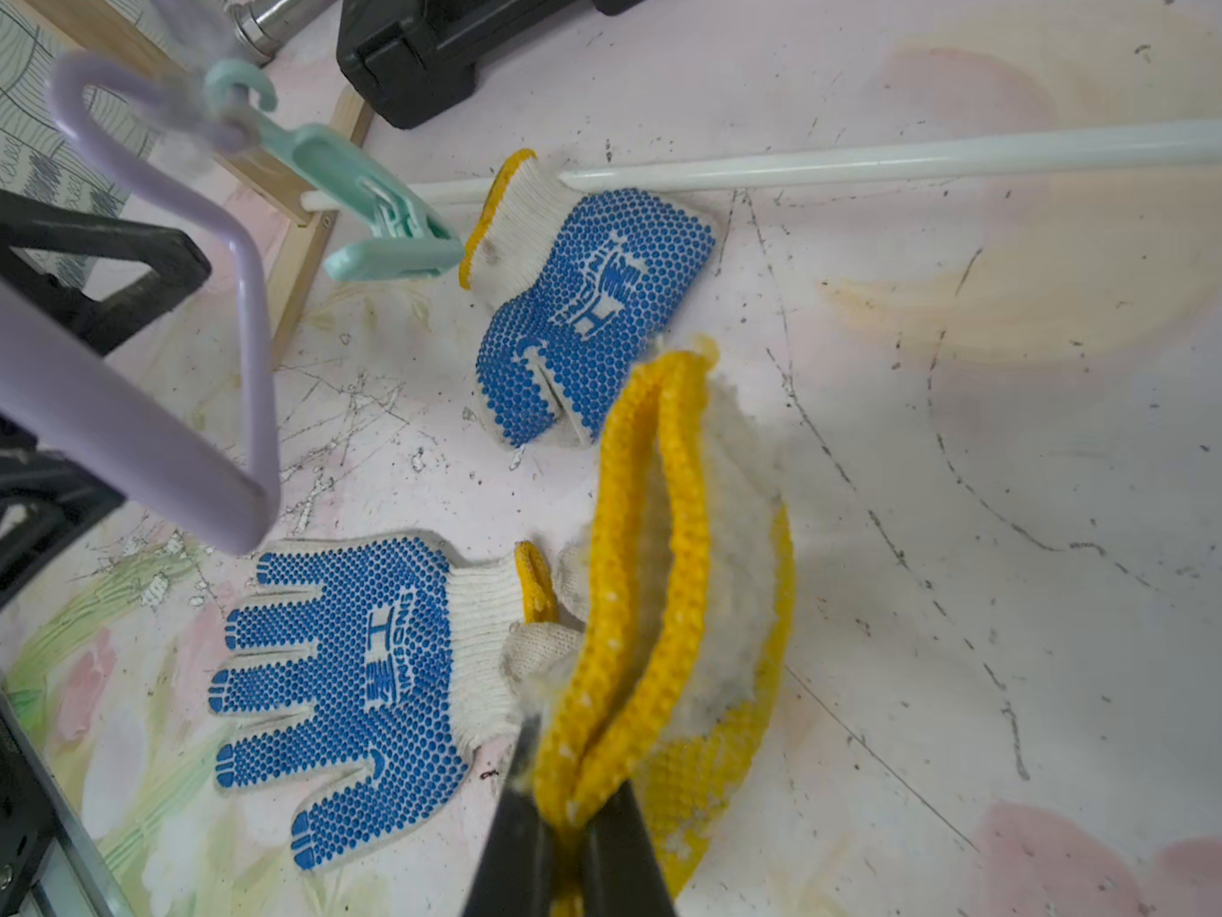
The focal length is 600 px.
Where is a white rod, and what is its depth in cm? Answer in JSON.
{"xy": [1035, 154], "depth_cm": 21.7}
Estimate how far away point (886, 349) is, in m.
0.227
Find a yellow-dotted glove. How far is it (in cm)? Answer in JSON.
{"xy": [661, 707], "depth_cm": 7.0}
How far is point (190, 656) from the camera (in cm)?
36.5
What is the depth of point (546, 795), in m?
0.071
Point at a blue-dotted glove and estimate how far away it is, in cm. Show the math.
Position in the image: (584, 265)
Edge pixels: (496, 431), (616, 190)
Span in the image = sqrt((616 - 496)^2 + (431 - 190)^2) = 269 px
Actual span: about 12.0 cm
Depth = focal length * actual span / span in the image = 600 * 12.0 / 269 = 26.8 cm
